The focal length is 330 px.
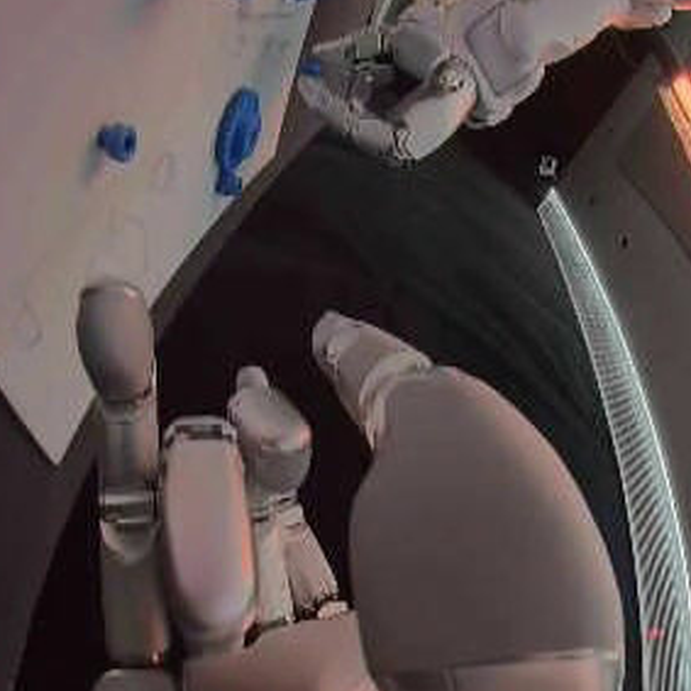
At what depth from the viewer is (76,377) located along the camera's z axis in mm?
160

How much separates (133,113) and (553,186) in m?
3.70

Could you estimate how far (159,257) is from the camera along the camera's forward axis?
23.1 centimetres

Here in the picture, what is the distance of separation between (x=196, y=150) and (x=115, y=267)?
0.10 metres

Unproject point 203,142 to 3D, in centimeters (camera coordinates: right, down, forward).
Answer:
(-10.7, -12.8, 22.7)

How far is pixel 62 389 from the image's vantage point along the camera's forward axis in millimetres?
147

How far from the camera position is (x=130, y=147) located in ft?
0.39

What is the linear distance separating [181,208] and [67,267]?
12.4 centimetres

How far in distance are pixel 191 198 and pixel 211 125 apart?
0.05 metres

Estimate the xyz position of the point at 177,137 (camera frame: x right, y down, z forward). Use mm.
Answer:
(-108, -112, 187)

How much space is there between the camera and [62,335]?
136mm

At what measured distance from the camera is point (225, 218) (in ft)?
1.22

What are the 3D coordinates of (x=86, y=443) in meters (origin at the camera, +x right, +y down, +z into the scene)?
(-0.202, 0.051, 0.203)

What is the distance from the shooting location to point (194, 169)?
0.23m

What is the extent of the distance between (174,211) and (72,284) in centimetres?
10.7

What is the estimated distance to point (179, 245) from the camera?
0.26 metres

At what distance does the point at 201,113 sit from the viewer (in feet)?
0.67
